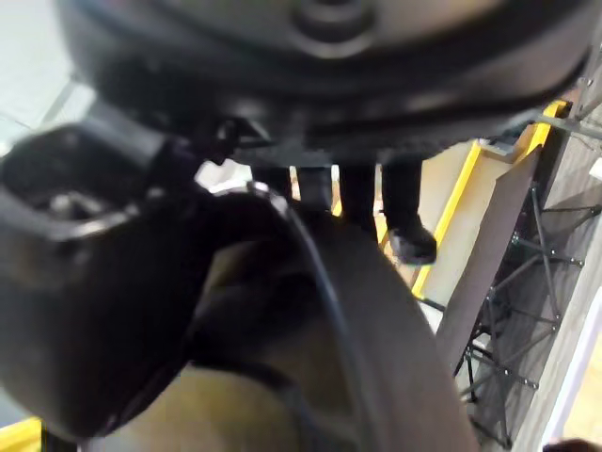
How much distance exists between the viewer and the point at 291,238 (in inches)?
2.87

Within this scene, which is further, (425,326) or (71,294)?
(425,326)

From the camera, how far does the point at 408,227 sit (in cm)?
12.0

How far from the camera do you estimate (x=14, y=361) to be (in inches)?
1.78

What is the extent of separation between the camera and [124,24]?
4.3 cm

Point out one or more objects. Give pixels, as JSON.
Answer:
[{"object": "yellow shelf", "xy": [451, 206]}]

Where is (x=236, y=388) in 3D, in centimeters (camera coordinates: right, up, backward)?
(-1.9, -4.2, -7.5)

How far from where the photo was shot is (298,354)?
0.073m

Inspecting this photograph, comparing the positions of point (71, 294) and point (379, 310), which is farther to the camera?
point (379, 310)

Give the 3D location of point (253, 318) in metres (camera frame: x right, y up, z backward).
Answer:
(-0.015, -0.024, -0.077)

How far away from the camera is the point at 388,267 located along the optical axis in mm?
76

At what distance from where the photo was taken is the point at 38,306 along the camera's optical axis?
4.2cm

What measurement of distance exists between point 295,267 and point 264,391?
3.3 centimetres

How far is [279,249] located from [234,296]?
0.018 meters

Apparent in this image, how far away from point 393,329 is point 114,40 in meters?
0.076

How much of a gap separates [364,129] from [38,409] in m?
0.081

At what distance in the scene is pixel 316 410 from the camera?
0.236ft

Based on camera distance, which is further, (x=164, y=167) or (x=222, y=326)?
(x=222, y=326)
